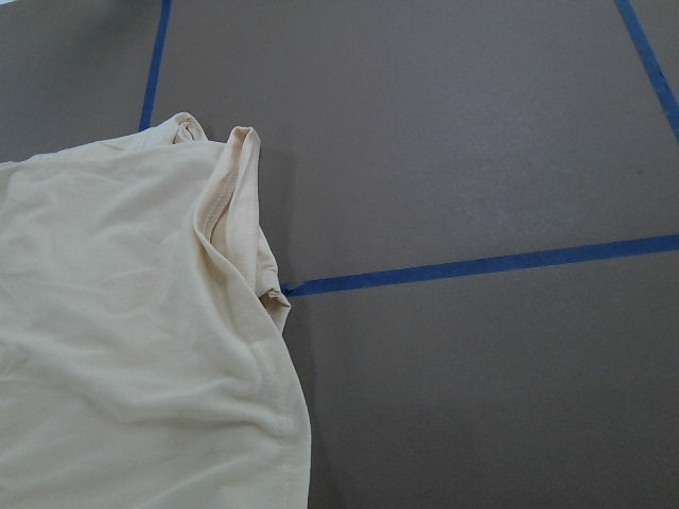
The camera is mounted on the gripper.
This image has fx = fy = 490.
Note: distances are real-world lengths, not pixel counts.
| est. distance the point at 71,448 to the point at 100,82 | 13 inches |
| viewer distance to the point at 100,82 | 18 inches |
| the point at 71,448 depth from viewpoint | 12 inches |
